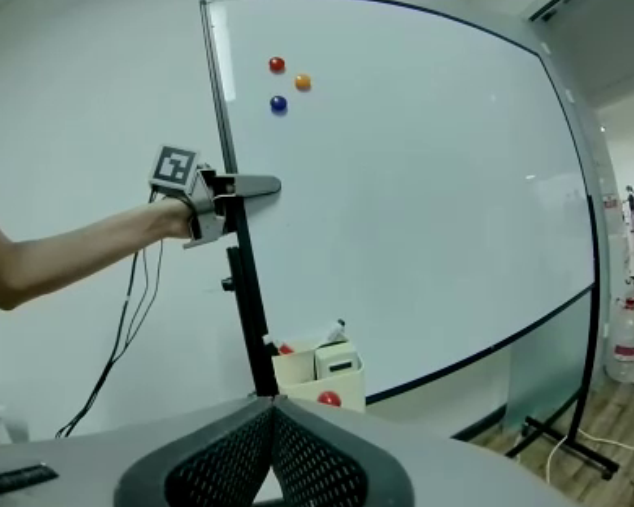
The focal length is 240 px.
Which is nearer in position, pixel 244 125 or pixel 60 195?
pixel 244 125

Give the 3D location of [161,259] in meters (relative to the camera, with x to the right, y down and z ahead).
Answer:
(-0.518, 0.013, 0.722)

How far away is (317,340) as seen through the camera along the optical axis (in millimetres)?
380

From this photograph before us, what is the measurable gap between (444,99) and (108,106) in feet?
3.811

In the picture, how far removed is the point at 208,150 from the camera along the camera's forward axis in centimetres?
80.1

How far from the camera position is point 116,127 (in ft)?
2.340

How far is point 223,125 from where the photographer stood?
365 millimetres

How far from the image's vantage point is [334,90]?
1.364 feet

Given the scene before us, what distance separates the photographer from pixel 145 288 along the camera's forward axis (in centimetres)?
69.7

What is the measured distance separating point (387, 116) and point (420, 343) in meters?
0.432

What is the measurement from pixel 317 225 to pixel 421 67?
44.3cm

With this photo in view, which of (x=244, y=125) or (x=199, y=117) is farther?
(x=199, y=117)

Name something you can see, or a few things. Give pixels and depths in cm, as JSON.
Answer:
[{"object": "whiteboard", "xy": [439, 182], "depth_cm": 46.7}]

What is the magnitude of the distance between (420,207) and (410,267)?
113 millimetres

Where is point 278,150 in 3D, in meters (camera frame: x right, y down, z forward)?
(-0.059, -0.170, 0.387)

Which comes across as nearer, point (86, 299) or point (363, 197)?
point (363, 197)

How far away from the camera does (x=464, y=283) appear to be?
477 mm

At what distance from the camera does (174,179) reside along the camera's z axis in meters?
0.302
